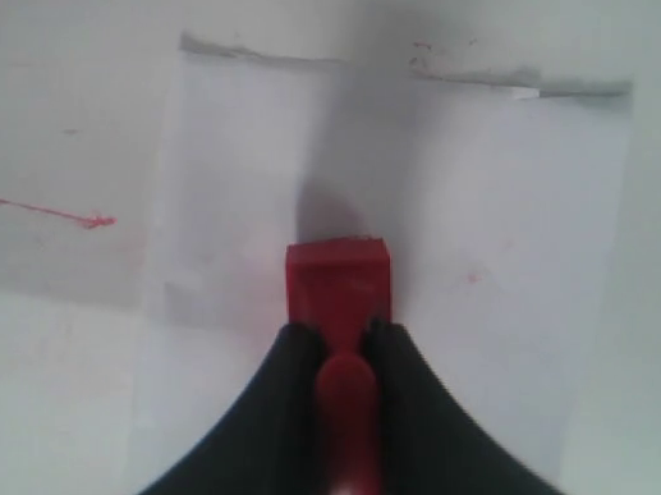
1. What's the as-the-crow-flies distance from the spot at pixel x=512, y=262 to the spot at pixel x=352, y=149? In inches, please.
about 2.0 inches
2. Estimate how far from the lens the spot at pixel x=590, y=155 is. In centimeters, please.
about 15.9 centimeters
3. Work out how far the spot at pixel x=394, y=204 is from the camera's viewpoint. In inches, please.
about 5.9 inches
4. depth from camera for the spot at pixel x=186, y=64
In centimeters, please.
about 13.5 centimeters
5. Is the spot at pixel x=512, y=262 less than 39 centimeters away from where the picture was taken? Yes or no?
yes
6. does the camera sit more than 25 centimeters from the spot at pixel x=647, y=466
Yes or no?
no
